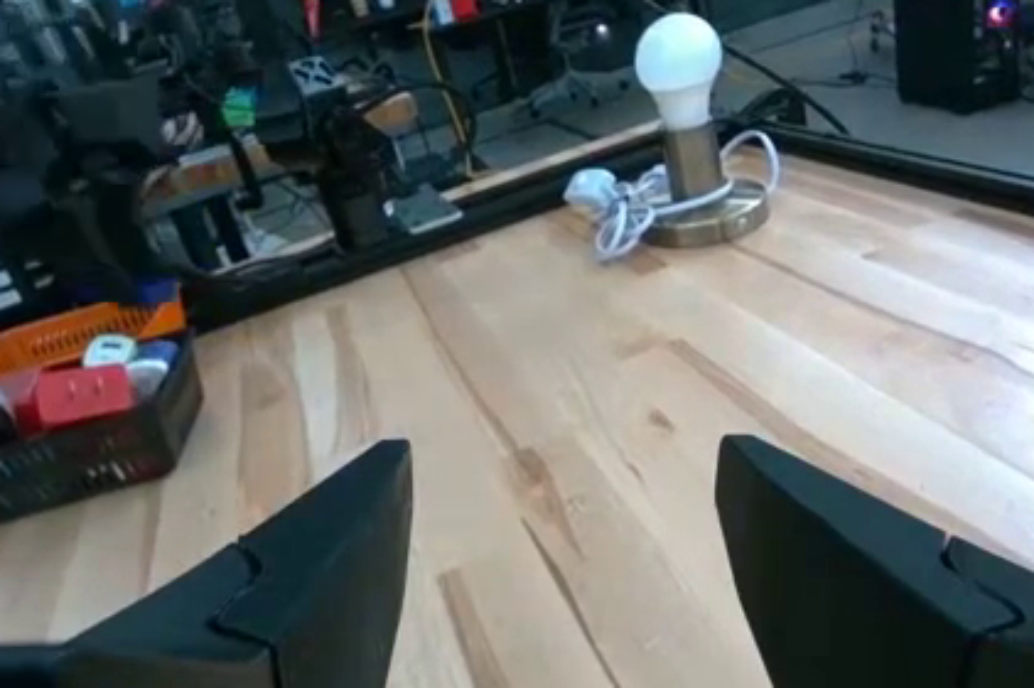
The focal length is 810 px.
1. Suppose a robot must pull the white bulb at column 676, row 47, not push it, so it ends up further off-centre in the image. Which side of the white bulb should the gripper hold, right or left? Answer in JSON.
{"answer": "right"}
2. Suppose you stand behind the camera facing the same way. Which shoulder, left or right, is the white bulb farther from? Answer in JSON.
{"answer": "left"}
